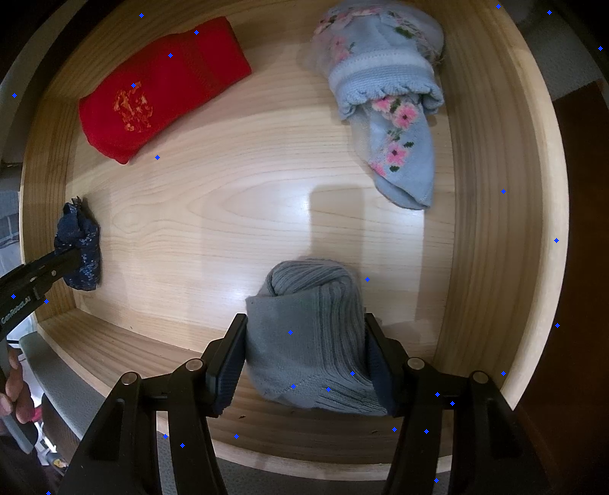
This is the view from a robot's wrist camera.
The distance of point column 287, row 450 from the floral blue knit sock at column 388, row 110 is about 0.41 m.
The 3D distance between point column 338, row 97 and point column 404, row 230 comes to 0.20 m.
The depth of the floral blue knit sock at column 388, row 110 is 0.23 m.
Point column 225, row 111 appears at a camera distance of 0.31 m.
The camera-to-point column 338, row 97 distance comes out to 0.24 m.
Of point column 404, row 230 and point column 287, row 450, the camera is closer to point column 287, row 450.
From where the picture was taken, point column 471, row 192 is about 0.23 m away.
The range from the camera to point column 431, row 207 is 0.29 m.
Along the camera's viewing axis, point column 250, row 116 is 0.31 m out.
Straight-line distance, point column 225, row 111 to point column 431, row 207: 0.34 m.
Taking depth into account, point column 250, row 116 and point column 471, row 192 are 0.33 m apart.
